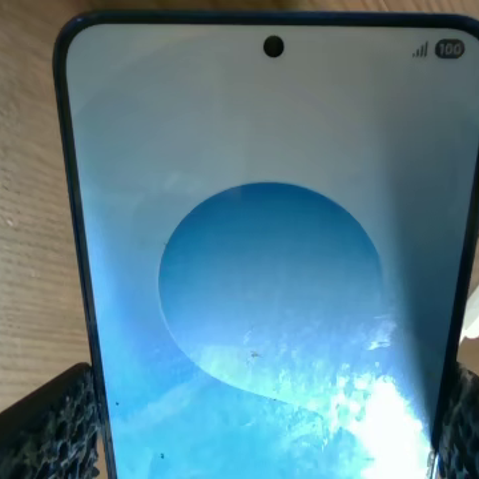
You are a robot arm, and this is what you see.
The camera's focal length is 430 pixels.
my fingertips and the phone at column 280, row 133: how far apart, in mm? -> 57 mm
